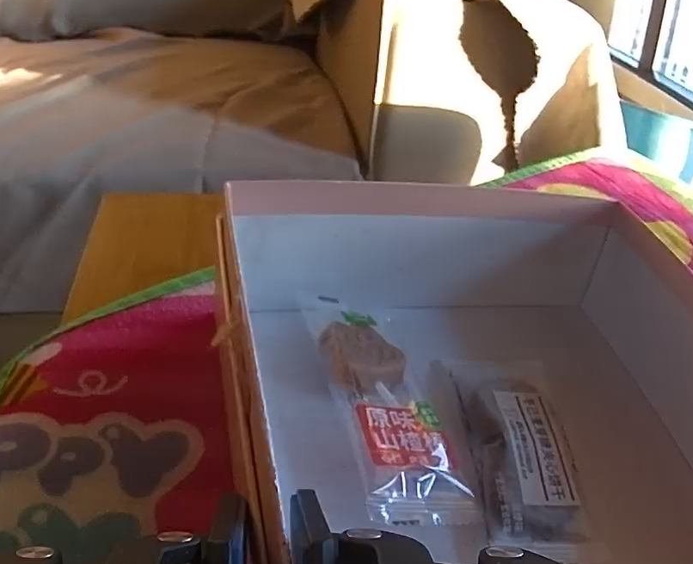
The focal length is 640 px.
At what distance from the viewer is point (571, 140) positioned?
690 mm

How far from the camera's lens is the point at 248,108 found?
0.778 meters

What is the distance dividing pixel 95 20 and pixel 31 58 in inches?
8.71

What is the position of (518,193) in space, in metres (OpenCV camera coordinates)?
(0.080, -0.042, 0.290)

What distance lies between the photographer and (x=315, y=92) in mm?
863

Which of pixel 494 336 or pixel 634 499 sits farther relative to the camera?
pixel 494 336

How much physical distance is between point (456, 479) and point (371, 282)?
10.6 centimetres

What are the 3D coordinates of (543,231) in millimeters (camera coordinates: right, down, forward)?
(95, -26, 300)

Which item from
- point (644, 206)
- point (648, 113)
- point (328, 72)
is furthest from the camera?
point (648, 113)

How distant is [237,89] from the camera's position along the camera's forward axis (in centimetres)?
83.3

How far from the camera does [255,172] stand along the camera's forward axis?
2.236 feet

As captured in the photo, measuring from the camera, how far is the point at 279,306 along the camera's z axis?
28.6 centimetres

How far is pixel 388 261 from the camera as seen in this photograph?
29.0 centimetres

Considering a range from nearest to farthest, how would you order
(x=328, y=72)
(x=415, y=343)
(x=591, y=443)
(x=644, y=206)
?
(x=591, y=443), (x=415, y=343), (x=644, y=206), (x=328, y=72)

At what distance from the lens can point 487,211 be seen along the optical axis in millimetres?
289

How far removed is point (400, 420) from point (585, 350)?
111 millimetres

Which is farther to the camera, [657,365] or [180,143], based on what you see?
[180,143]

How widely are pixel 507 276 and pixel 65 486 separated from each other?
218 millimetres

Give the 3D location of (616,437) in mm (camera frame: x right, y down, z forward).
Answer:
(113, 61, 245)

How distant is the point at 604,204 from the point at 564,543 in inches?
6.61

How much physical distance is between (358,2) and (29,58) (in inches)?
21.54

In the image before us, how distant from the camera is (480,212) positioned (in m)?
0.288

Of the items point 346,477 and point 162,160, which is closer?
point 346,477
